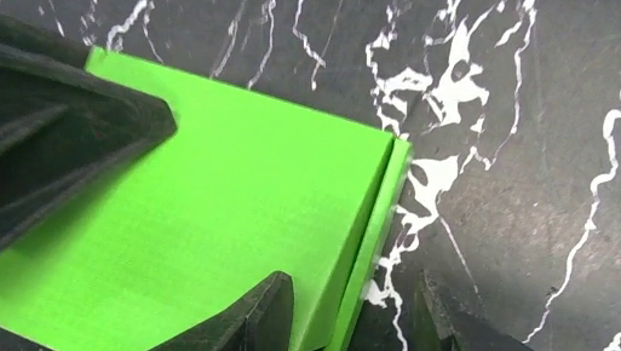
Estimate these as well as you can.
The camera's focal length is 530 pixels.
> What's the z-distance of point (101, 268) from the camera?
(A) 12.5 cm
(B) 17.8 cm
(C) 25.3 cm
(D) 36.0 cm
(B)
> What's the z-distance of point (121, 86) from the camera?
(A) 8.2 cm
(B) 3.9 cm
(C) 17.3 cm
(C)
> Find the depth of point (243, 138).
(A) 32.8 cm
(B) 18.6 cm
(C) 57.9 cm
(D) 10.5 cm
(B)
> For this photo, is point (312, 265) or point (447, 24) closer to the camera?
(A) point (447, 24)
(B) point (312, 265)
(B)
